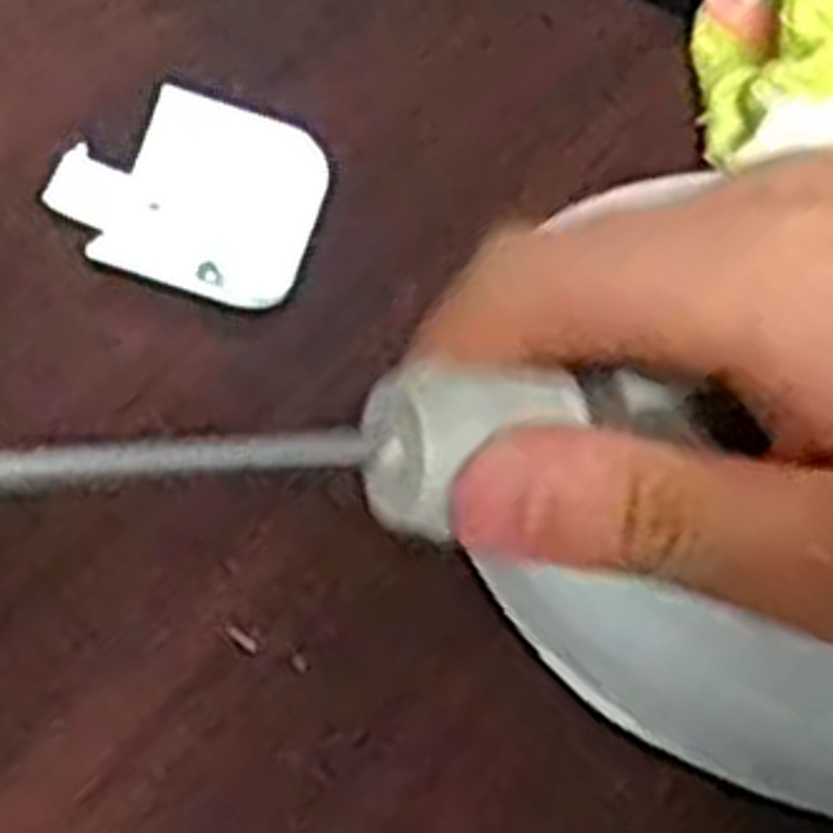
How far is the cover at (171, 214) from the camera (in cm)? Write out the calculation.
Endpoints: (62, 155), (313, 238)
Physical size: about 8.1 cm
Size in the image = sqrt((313 - 62)^2 + (238 - 155)^2) = 264 px
Focal length: about 1790 px
Distance from the camera = focal length * physical size / size in the image = 1790 * 8.1 / 264 = 54.9 cm
